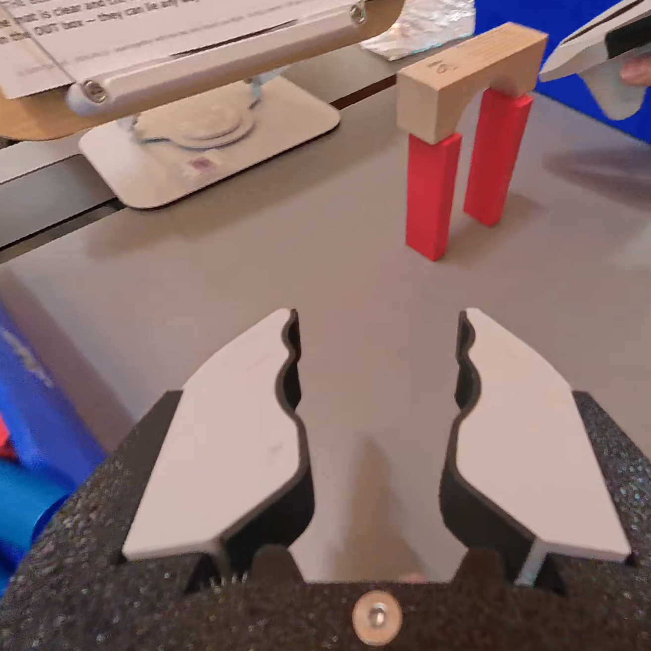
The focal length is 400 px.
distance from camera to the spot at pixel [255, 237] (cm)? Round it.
~33cm

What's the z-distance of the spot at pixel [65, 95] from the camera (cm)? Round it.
~27cm

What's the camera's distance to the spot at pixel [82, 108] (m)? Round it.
~0.27m

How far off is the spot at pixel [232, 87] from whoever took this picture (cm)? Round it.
~47cm

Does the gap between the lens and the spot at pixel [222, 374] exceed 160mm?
no

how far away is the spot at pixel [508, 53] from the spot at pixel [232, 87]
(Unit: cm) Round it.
~35cm

